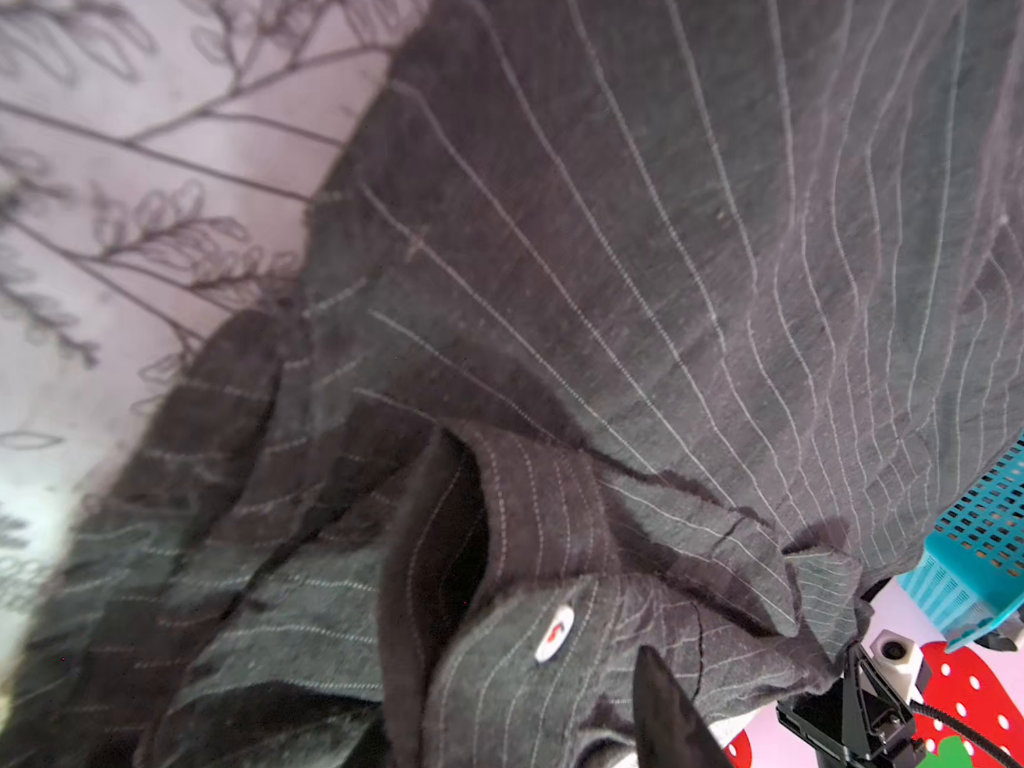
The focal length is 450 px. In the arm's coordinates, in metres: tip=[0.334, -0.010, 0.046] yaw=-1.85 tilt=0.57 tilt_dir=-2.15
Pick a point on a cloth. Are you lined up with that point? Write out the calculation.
Cloth: pixel (674, 320)
Going straight down, the gripper lands at: (466, 550)
Offset right in the picture: about 0.052 m
Offset up in the picture: about 0.052 m
Picture right, in the arm's axes = (cos(yaw), sin(yaw)) = (cos(-1.85), sin(-1.85)) = (-0.276, -0.961)
Picture up, in the arm's axes = (-sin(yaw), cos(yaw)) = (0.961, -0.276)
Move = offset right * picture right + offset up * picture up = 0.052 * (-0.276, -0.961) + 0.052 * (0.961, -0.276) = (0.036, -0.064) m
Target = tip + move = (0.334, -0.010) + (0.036, -0.064) = (0.370, -0.074) m
Distance to move = sqrt(0.036^2 + (-0.064)^2) = 0.073 m
Lined up (within 0.02 m)? 0.073 >= 0.02, so no
